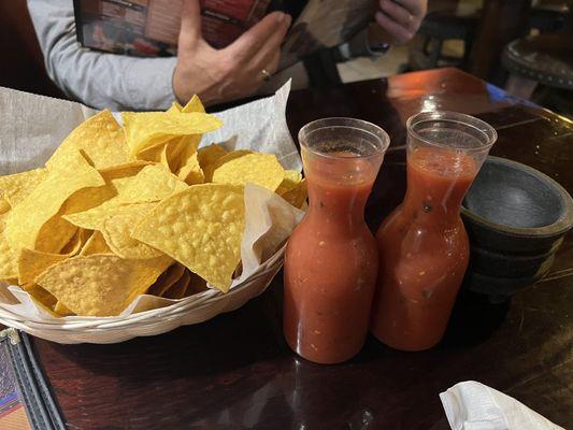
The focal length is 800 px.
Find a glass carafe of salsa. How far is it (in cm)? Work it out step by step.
Pixel: (332, 241)
Opposite edges: (321, 361), (345, 118)
Size in pixels = sqrt((345 - 321)**2 + (361 - 118)**2) = 244 px
Physical size ~ 16.3 cm
Distance from the camera = focal length * physical size / size in pixels = 800 * 16.3 / 244 = 53.4 cm
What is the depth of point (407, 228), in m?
0.55
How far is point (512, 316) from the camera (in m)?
0.62
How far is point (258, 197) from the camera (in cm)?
54.5
